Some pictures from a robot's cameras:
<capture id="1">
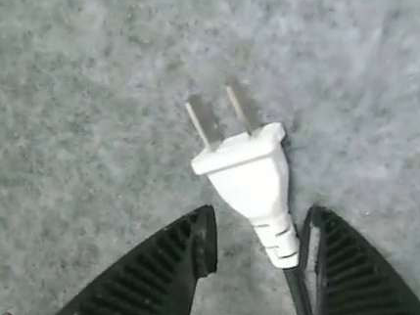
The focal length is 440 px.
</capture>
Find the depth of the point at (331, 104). 4.2 inches, roughly.
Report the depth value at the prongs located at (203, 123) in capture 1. Looks like 4.8 inches.
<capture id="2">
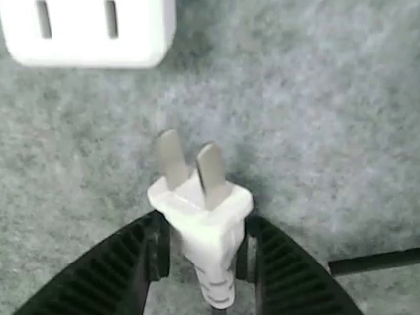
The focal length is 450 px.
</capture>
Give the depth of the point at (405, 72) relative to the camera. Depth: 3.8 inches.
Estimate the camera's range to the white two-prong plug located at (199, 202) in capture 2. 4.2 inches from the camera.
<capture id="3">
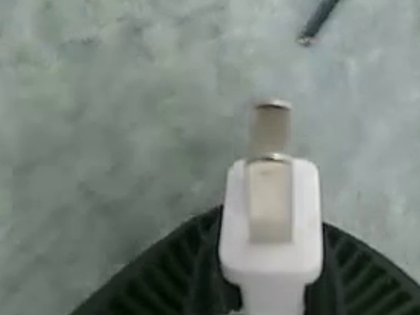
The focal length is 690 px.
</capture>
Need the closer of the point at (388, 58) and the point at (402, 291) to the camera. The point at (402, 291), it seems.
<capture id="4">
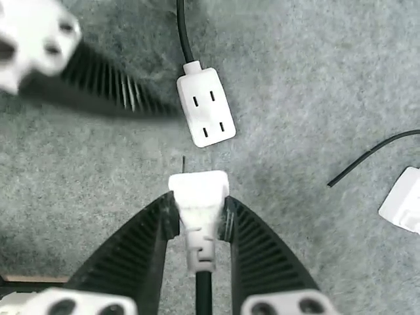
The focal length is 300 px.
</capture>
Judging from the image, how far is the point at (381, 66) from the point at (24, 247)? Approximately 11.9 inches.
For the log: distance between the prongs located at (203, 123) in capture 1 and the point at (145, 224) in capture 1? Close to 1.6 inches.
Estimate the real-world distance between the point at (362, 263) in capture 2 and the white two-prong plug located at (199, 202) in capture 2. ~1.9 inches
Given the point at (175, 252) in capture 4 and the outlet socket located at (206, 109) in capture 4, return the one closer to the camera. The outlet socket located at (206, 109) in capture 4, I think.
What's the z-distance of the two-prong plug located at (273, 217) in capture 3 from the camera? The two-prong plug located at (273, 217) in capture 3 sits about 4.3 inches away.
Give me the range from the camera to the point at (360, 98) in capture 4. 9.2 inches.
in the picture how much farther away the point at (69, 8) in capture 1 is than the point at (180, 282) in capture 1 The point at (69, 8) in capture 1 is 0.9 inches farther back.
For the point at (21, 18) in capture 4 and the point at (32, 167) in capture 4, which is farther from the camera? Probably the point at (32, 167) in capture 4.
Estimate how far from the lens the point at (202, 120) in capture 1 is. Somewhere near 4.8 inches.
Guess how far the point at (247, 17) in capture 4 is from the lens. Maybe 8.1 inches.
